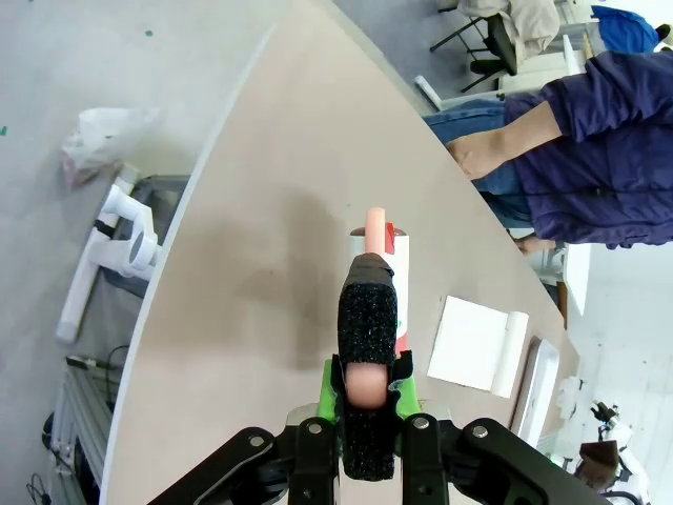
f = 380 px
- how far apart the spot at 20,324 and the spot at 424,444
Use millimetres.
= 1027
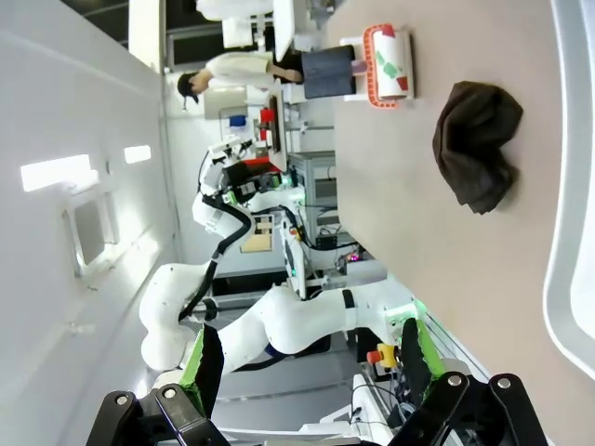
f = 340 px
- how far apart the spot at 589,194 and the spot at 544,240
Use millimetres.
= 75
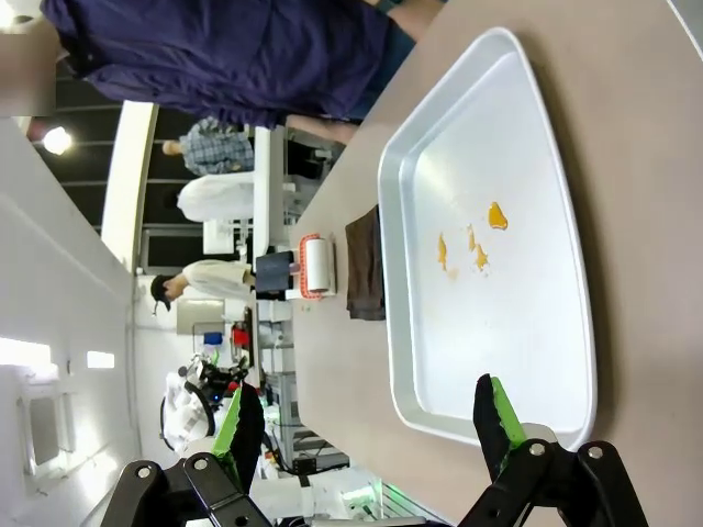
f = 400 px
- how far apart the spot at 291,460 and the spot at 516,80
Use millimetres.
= 2465
